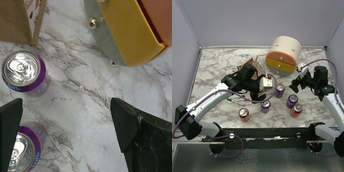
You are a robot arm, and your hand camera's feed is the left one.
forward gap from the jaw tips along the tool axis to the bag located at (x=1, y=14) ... 17.8 cm.
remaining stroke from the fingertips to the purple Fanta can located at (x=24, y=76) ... 5.8 cm.
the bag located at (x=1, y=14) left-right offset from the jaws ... Left 11.7 cm.
